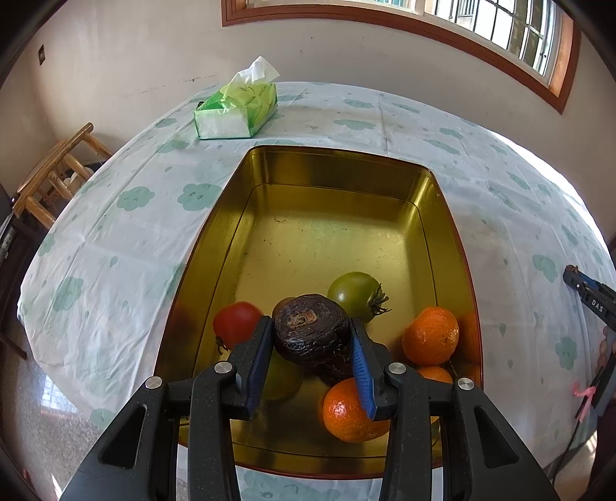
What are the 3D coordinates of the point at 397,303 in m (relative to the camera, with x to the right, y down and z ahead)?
(0.067, 0.032, 0.171)

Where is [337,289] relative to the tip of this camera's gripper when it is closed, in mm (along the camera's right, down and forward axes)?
(18, -17, 14)

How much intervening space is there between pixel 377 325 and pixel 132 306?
7.89 inches

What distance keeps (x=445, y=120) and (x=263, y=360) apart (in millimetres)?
595

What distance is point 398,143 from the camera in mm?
312

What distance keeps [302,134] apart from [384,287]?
0.833 ft

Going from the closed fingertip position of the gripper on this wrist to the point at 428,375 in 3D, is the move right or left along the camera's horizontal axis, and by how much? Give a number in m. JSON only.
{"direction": "right", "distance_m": 0.070}

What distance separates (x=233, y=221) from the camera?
191 millimetres

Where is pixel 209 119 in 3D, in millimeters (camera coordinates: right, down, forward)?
(-146, -206, 280)

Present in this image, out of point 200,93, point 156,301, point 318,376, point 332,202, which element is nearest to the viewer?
point 318,376

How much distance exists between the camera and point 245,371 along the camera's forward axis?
0.07 metres

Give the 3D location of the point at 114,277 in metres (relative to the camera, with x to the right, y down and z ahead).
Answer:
(-0.188, 0.016, 0.172)

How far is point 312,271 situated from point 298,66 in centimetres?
92.5

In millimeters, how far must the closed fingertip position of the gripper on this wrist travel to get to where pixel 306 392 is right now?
49

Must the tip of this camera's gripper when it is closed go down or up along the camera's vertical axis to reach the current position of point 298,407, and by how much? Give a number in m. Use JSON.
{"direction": "down", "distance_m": 0.057}

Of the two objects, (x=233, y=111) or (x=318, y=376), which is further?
(x=233, y=111)

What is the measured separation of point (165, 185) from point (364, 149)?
0.863ft

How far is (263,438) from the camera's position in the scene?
0.12 m

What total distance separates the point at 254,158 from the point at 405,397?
21.4cm

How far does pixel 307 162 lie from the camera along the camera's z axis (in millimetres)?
211

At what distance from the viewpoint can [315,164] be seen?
212 mm

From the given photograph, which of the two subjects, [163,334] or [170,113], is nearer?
[163,334]

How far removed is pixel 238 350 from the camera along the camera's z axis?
0.09 meters

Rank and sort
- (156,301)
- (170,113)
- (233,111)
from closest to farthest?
1. (156,301)
2. (233,111)
3. (170,113)

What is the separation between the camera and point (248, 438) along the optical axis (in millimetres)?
114

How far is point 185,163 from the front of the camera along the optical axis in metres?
0.27

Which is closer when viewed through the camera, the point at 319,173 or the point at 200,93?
the point at 319,173
